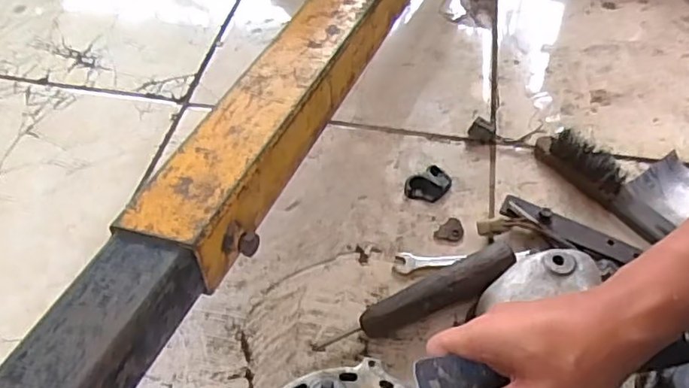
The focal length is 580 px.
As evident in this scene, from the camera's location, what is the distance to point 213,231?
1.442 ft

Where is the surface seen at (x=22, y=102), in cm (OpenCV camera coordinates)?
(-42.1, -11.9, 75.7)

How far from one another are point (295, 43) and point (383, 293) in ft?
0.879

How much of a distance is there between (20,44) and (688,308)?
0.876 metres

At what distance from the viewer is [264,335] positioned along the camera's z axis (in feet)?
1.841

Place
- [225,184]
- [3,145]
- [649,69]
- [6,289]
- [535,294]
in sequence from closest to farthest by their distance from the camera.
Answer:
1. [225,184]
2. [535,294]
3. [6,289]
4. [3,145]
5. [649,69]

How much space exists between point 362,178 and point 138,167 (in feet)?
0.884

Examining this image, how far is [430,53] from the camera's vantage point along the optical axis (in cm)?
85.1

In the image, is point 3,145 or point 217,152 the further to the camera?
point 3,145

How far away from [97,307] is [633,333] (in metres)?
0.334

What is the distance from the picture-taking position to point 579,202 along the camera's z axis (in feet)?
2.203

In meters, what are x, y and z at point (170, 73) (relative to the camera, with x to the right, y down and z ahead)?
(-0.241, -0.167, 0.802)

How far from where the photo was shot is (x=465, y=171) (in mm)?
705

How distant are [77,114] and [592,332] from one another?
67.1 centimetres

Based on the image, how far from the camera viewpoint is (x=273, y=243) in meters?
0.629

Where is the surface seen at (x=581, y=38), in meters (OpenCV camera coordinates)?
(0.357, -0.234, 0.875)

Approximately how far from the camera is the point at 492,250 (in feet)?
1.891

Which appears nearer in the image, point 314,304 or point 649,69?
point 314,304

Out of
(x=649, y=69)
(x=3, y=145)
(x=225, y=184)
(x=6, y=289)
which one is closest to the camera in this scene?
(x=225, y=184)

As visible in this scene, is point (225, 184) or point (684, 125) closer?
point (225, 184)

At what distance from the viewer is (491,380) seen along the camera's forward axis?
35.4 cm

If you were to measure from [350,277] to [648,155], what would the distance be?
16.31 inches

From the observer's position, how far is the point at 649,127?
750 millimetres
